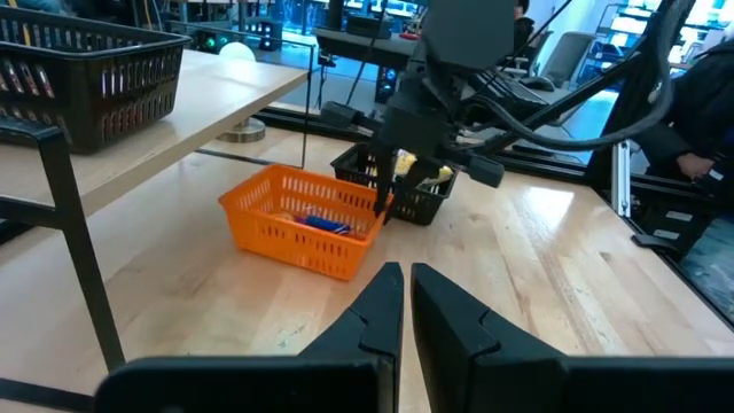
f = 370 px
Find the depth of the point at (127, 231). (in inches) 15 inches.
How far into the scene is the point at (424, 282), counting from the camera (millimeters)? 90 millimeters.
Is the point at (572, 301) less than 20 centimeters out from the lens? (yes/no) No.
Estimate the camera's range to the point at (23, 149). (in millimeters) 192 millimeters.
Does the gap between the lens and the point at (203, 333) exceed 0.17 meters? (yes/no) Yes.
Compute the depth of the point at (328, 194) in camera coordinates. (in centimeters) 44 centimeters.
